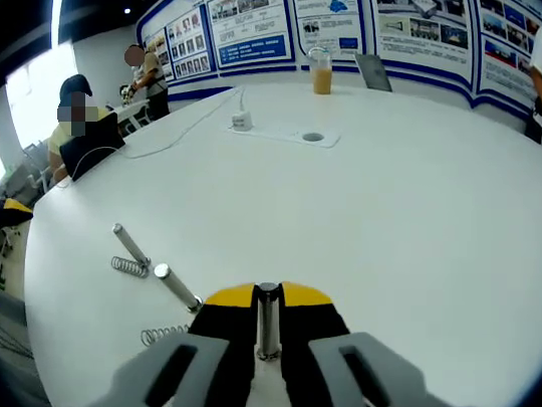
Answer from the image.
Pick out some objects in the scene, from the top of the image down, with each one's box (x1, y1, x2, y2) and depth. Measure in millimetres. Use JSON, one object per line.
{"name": "white charger", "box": [232, 110, 253, 132], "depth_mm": 445}
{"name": "metal spring", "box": [111, 256, 149, 278], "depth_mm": 187}
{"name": "metal spring", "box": [141, 325, 190, 347], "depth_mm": 123}

